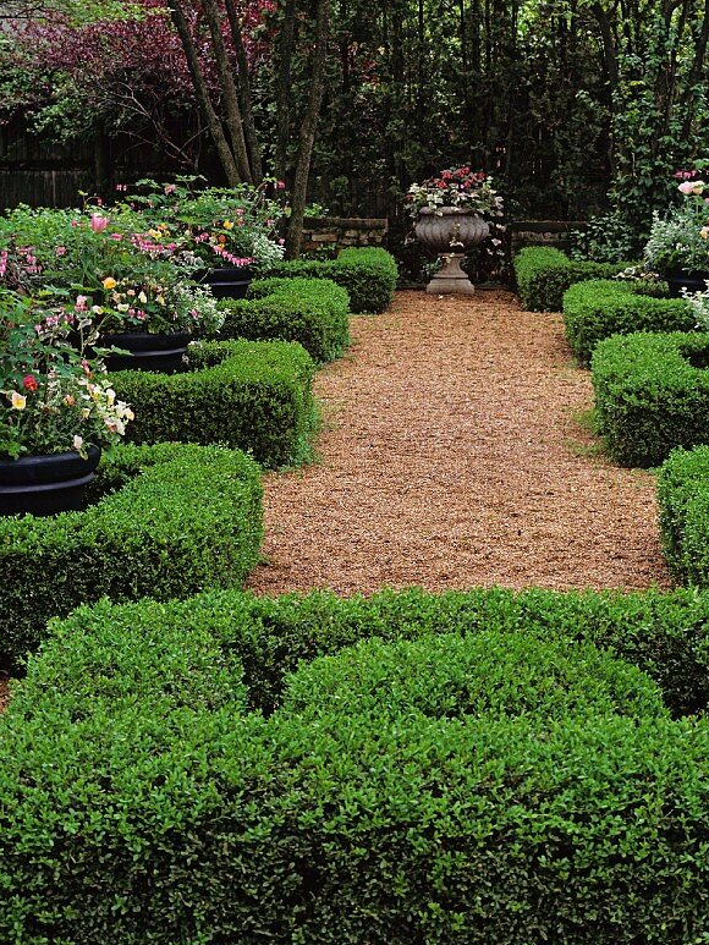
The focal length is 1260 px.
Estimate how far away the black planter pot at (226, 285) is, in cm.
868.0
